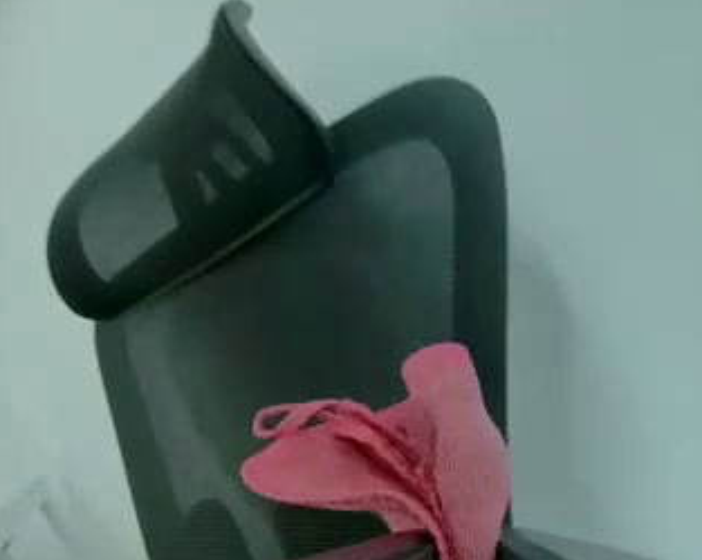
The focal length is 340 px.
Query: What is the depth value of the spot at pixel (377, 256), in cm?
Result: 23.6 cm
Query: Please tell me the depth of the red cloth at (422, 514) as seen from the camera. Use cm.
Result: 8.1 cm
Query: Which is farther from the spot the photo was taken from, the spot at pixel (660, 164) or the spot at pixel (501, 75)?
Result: the spot at pixel (501, 75)
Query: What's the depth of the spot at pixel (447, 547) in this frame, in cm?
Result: 7.2 cm
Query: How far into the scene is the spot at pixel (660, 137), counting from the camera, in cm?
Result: 22.3 cm
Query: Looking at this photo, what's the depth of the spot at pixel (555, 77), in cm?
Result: 27.3 cm
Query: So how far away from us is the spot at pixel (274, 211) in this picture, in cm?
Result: 26.4 cm
